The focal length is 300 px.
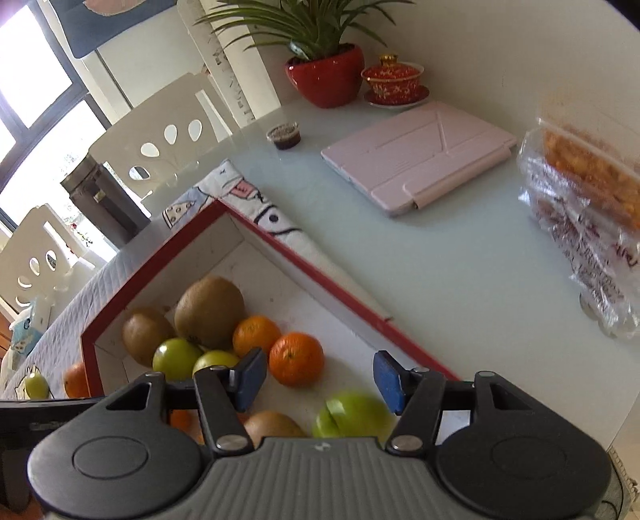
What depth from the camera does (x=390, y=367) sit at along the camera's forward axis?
105 mm

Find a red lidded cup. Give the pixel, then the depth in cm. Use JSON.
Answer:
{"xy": [394, 80], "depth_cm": 38.7}

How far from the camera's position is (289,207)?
0.375 meters

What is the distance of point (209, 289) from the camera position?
0.795 feet

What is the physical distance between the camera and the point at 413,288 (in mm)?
264

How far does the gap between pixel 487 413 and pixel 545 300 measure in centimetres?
22.5

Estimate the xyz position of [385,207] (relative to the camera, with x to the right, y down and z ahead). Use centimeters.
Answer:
(7.1, -8.2, 31.3)

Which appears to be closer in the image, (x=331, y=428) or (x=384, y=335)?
(x=331, y=428)

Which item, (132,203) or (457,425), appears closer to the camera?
(457,425)

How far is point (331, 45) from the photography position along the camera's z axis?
41.0 centimetres

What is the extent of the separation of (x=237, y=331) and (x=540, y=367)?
25.2 centimetres

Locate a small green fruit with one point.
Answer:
(36, 385)

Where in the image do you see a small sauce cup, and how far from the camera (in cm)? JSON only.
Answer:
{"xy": [284, 133], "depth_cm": 45.5}

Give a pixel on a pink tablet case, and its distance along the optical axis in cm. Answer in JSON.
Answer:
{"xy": [416, 154], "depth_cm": 35.1}

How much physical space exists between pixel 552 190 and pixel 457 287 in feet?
0.427

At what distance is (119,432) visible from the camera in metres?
0.051

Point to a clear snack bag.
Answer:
(588,223)

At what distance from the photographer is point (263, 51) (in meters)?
0.486

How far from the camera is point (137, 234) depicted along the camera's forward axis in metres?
0.407

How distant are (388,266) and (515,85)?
0.353 m

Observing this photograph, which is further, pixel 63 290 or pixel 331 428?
pixel 63 290

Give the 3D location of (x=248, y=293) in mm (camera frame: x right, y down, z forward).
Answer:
(-71, 10, 287)

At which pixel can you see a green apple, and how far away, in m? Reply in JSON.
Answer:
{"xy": [352, 414], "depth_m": 0.145}
